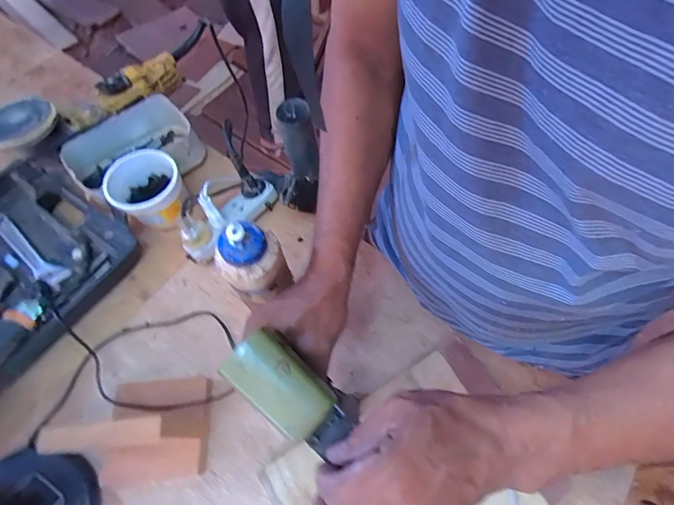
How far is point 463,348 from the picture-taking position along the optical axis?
0.493 m

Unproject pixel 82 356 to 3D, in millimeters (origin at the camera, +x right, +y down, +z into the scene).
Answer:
(-308, 128, 526)

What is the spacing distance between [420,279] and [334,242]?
9.5cm

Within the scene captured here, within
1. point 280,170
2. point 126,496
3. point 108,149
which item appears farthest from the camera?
point 280,170

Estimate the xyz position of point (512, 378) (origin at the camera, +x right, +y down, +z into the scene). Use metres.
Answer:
(0.217, 0.156, 0.473)

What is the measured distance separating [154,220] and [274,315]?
0.999ft

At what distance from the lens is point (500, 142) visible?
22.0 centimetres

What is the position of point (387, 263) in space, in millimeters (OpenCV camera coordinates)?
(75, 16, 568)

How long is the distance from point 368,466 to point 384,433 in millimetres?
32

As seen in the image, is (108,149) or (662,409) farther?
(108,149)

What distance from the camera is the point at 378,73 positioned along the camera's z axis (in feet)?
1.178

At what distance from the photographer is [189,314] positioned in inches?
21.43

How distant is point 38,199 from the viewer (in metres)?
0.631

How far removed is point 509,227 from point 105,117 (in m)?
0.647

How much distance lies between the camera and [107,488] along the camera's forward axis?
0.448 meters

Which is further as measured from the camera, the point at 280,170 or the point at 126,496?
the point at 280,170

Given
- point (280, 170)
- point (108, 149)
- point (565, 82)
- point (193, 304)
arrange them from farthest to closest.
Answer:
point (280, 170)
point (108, 149)
point (193, 304)
point (565, 82)

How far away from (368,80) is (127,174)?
38.7cm

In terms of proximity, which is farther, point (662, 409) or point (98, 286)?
point (98, 286)

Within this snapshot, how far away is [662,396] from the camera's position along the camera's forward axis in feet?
0.745

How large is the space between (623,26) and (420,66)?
0.105 meters

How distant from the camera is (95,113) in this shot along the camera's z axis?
2.130 feet

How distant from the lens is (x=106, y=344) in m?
0.533
